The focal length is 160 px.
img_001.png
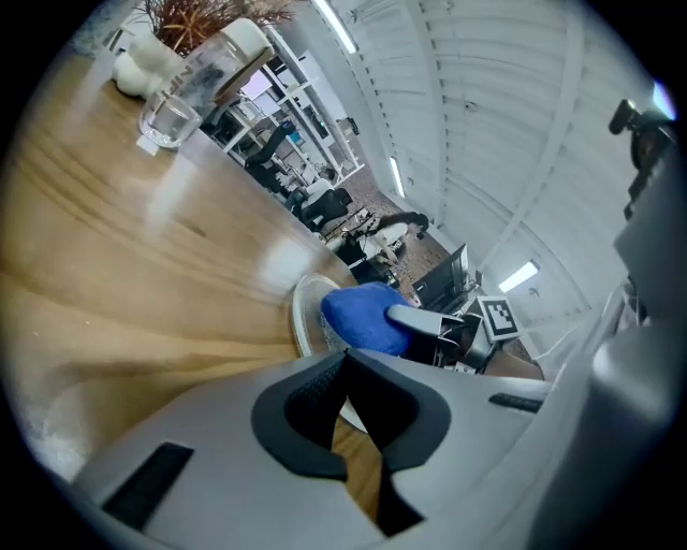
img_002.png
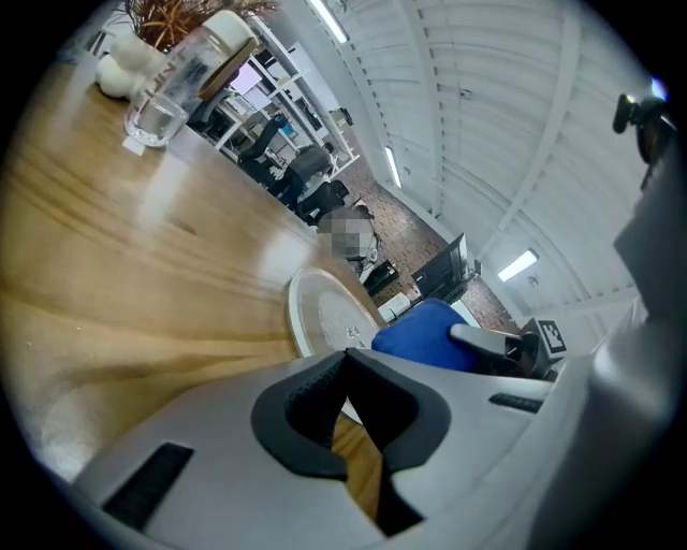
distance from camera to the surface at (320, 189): 199.4 cm
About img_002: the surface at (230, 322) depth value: 9.6 cm
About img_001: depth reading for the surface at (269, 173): 170.9 cm
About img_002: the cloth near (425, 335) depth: 18.6 cm
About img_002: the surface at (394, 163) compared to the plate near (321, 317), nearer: the plate near (321, 317)
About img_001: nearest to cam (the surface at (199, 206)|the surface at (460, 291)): the surface at (199, 206)
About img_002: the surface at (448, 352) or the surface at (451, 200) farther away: the surface at (451, 200)
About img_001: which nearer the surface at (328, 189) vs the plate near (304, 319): the plate near (304, 319)
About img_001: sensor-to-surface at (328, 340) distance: 17.7 cm
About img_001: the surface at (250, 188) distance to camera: 26.0 cm
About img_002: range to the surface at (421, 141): 225.0 cm
